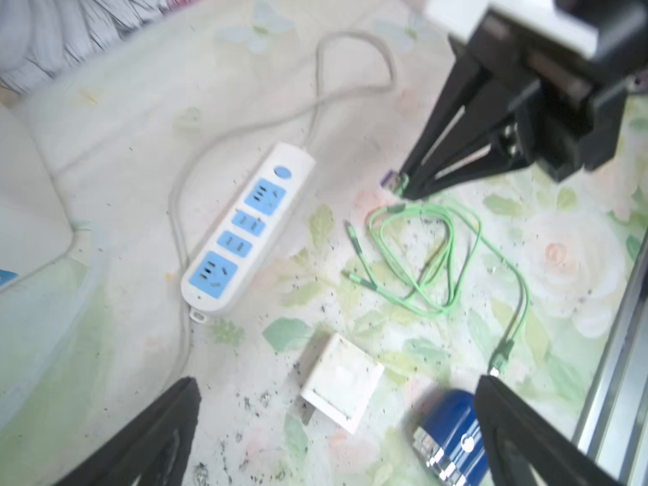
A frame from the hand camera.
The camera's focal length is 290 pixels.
<question>I want to know how far the spot at x=90, y=325 is from the camera. (in millimeters) Roughly is fine.</question>
<answer>291</answer>
<question>I want to know how far the shaver seen at x=449, y=437 is from the camera. (in millimeters) Roughly is fine.</question>
<answer>230</answer>
<question>I want to know how far the white power strip seen at x=251, y=227 is from the camera. (in millimeters) Roughly is fine.</question>
<answer>297</answer>
<question>I want to know how far the white charger adapter seen at x=343, y=383 is from the camera. (in millimeters) Roughly is fine.</question>
<answer>247</answer>
